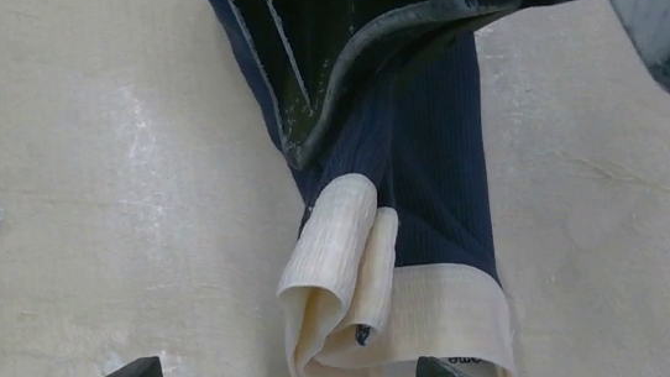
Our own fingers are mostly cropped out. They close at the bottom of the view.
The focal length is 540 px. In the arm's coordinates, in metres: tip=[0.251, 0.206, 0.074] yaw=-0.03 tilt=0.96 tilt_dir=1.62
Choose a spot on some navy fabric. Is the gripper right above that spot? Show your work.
Navy fabric: at (407, 142)
Spot straight below the gripper: (306, 364)
Offset right in the picture ≈ 0.042 m
Offset up in the picture ≈ 0.083 m
Picture right, in the arm's axes = (cos(yaw), sin(yaw)) = (cos(-0.03), sin(-0.03)) = (1.000, -0.030)
Picture up, in the arm's axes = (-sin(yaw), cos(yaw)) = (0.030, 1.000)
Move = offset right × picture right + offset up × picture up = 0.042 × (1.000, -0.030) + 0.083 × (0.030, 1.000) = (0.044, 0.082) m
New position = tip + move = (0.251, 0.206) + (0.044, 0.082) = (0.295, 0.288) m
Length of the move = √(0.044² + 0.082²) = 0.093 m
Lined up (within 0.02 m)? 0.093 ≥ 0.02, so no
